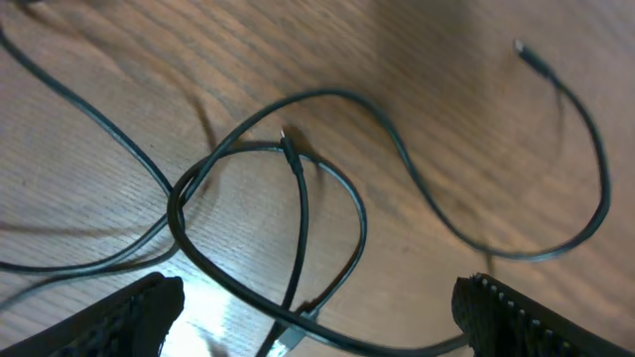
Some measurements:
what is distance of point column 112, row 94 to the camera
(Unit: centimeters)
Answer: ~19.3 cm.
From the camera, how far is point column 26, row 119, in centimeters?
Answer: ~18.7 cm.
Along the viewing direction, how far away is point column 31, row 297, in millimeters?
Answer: ~195 mm.
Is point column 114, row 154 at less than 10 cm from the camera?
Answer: No.
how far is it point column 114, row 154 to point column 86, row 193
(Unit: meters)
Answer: ~0.030 m.
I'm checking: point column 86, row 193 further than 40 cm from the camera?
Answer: No.
